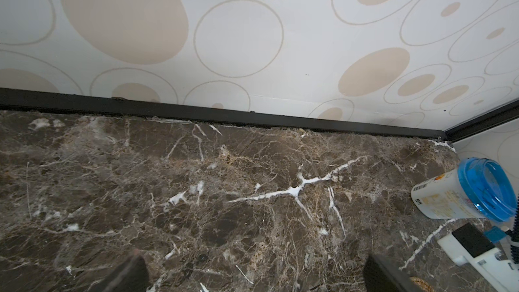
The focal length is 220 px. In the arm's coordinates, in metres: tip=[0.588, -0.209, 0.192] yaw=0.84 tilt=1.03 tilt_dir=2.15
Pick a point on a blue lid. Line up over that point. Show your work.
Blue lid: at (487, 190)
Going straight down, the gripper lands at: (193, 271)
Error right in the image ≈ 0.395 m
Error up in the image ≈ 0.096 m
Image right, in the arm's axes = (cos(yaw), sin(yaw)) = (cos(0.84), sin(0.84)) = (0.667, 0.745)
Image up, in the arm's axes = (-sin(yaw), cos(yaw)) = (-0.745, 0.667)
Move = error right · image right + error up · image up = 0.395 · (0.667, 0.745) + 0.096 · (-0.745, 0.667) = (0.192, 0.358) m
New position = tip + move = (0.588, -0.209) + (0.192, 0.358) = (0.780, 0.149) m
Length of the move = √(0.192² + 0.358²) = 0.406 m
Lined up before moving (within 0.02 m)? 0.406 ≥ 0.02, so no
